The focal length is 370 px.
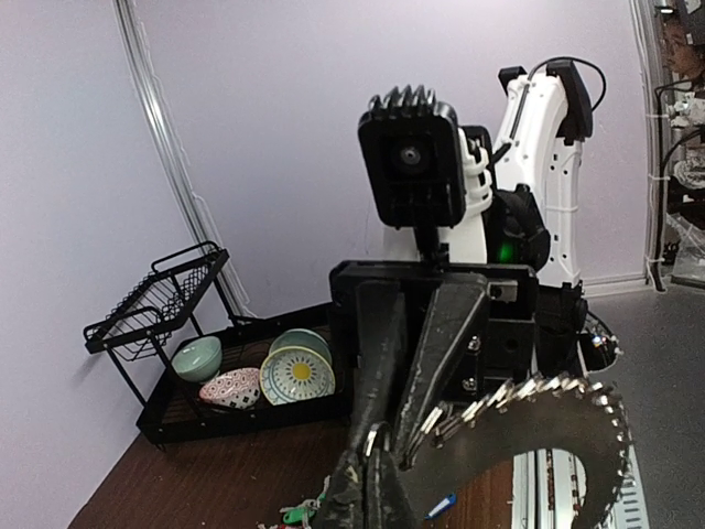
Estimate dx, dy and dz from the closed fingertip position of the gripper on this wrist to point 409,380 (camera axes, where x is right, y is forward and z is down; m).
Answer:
(0.014, 0.025, -0.017)

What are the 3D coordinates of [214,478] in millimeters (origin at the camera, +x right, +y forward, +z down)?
(-236, 495, 323)

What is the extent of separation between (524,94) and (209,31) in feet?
2.20

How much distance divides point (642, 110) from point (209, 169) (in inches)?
36.35

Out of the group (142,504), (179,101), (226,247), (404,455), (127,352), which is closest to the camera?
(404,455)

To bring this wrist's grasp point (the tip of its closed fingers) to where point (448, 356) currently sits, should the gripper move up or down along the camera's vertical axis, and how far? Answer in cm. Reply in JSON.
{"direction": "up", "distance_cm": 2.5}

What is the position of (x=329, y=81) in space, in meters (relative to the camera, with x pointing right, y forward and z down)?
(-0.064, 0.641, -0.370)

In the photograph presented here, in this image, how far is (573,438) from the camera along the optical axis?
0.394 feet

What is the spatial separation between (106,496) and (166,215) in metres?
0.64

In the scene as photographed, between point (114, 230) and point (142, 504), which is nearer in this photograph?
point (142, 504)

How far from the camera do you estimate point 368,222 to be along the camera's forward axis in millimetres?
768

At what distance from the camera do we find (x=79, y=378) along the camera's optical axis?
0.53 metres

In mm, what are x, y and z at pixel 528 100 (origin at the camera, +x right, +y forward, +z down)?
(172, 332, -182)

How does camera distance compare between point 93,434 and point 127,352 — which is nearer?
point 93,434

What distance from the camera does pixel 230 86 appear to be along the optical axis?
0.69 m

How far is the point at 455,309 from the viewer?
0.442 feet

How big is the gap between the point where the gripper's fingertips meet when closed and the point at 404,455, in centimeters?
1.6

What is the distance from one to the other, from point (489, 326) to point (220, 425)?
1.724ft

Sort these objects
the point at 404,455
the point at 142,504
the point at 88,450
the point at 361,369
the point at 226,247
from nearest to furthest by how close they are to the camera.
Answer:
the point at 404,455
the point at 361,369
the point at 142,504
the point at 88,450
the point at 226,247

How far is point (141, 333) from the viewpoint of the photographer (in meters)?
0.46

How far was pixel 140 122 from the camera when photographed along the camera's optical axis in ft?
2.39

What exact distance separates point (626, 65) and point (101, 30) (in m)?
1.10

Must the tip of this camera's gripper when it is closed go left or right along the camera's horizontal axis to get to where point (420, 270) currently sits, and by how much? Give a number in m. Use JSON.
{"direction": "right", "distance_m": 0.024}

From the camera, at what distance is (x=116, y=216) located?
26.06 inches

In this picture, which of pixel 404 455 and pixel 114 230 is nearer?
pixel 404 455

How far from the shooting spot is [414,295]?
0.16m

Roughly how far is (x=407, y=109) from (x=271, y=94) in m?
0.68
